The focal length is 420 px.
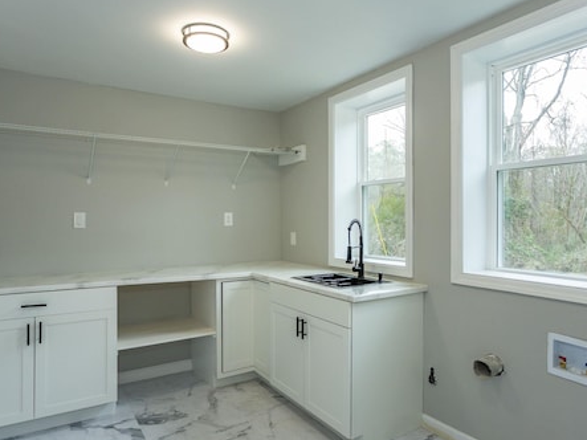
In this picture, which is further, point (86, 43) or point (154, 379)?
point (154, 379)

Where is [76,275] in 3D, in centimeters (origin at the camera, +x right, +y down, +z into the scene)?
(-158, 40, 311)

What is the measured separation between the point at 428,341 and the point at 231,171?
228 cm

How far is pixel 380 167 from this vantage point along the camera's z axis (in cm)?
324

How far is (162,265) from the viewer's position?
3.54 meters

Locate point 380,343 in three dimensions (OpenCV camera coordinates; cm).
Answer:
(50, 70, 234)

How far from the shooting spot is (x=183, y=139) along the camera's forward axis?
3.63 meters

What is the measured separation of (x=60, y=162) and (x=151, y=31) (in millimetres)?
1379

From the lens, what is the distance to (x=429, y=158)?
252 cm

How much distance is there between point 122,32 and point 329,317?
2.00 m

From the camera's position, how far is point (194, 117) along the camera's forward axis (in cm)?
369

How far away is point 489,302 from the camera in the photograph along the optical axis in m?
2.17

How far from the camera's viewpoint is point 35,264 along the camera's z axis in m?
3.10

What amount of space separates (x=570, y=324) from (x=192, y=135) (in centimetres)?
306

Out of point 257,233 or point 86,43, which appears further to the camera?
point 257,233

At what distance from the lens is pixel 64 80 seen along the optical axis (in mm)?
3207

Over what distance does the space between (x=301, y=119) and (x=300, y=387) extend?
229 centimetres

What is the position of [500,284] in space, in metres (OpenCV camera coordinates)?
(1.07, 0.33, 2.11)

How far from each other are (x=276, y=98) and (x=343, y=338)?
2248 mm

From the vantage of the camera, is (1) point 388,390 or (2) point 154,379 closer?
(1) point 388,390

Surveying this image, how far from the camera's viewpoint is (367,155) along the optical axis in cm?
338

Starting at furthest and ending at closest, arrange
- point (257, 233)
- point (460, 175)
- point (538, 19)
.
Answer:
point (257, 233) → point (460, 175) → point (538, 19)

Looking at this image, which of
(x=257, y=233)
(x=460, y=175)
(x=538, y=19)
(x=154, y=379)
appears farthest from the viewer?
(x=257, y=233)
